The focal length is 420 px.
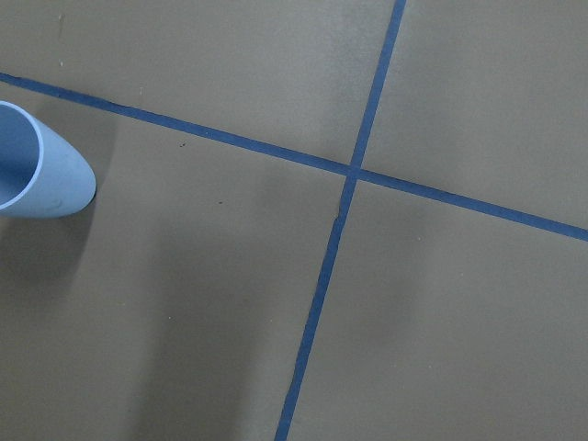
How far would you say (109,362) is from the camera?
37.7cm

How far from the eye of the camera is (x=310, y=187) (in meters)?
0.392

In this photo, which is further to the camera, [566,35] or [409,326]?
[566,35]

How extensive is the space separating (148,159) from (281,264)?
0.158 metres

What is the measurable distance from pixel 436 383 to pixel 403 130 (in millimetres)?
230

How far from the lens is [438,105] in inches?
15.74

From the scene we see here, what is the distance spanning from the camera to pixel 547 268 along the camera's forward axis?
38.3 cm

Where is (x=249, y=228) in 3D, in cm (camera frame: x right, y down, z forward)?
(-4.2, 0.8, 38.9)

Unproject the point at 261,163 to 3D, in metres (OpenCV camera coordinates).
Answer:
(-0.031, -0.051, 0.395)

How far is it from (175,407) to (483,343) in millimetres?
278

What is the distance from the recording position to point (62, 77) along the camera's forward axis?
1.326 feet

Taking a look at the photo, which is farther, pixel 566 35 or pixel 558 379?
pixel 566 35

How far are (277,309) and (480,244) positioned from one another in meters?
0.193

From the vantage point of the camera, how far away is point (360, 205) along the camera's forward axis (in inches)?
15.37

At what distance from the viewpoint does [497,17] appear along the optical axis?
1.340ft

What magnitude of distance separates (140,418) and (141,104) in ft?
0.934

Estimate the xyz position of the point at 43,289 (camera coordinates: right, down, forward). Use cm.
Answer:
(-22.7, 6.4, 38.3)

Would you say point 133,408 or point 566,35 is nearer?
point 133,408

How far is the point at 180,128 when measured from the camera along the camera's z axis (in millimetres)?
398

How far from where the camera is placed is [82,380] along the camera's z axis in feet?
1.230

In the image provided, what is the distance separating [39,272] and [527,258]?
443 mm
